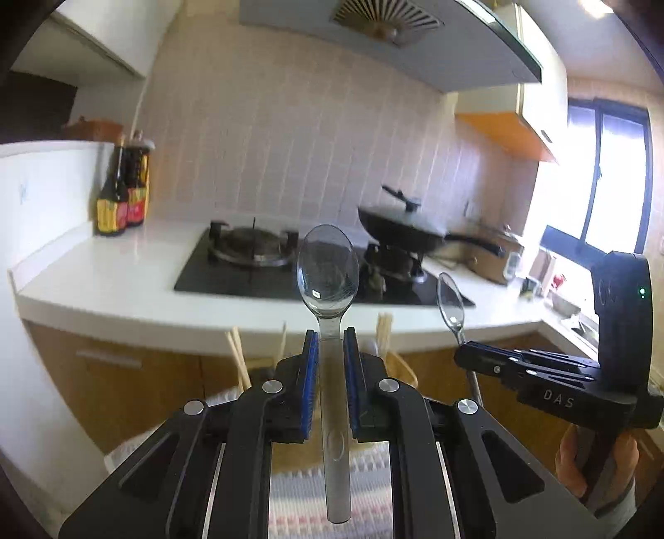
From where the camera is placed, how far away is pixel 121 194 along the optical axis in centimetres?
47.7

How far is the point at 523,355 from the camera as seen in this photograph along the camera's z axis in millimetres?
160

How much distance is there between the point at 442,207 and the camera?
1081 mm

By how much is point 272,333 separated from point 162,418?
33.5cm

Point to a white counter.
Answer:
(104, 278)

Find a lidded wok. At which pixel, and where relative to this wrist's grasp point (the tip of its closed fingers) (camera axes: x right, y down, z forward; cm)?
(399, 232), offset (17.5, -14.4, 51.2)

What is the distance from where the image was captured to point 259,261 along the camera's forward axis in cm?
55.1

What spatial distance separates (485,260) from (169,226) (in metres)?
1.27

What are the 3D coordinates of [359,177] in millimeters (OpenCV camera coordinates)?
(103, -369, 913)

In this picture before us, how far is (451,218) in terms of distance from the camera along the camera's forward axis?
3.683 feet

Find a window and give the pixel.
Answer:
[602, 174]

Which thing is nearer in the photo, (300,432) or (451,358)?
(300,432)

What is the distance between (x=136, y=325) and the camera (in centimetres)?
27.6

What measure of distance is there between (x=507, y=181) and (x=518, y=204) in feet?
0.54

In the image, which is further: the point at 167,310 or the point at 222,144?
the point at 222,144

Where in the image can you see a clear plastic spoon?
(328, 265)

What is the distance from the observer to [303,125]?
772 millimetres

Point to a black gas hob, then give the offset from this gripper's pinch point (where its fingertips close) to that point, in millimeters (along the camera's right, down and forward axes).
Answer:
(249,265), offset (-177, -54, 400)

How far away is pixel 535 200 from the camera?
103.0 centimetres

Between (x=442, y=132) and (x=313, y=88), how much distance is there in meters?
0.59

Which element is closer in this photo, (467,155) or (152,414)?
(152,414)

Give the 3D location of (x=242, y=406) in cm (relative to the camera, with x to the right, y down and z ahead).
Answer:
(-2.7, 4.0, 6.6)
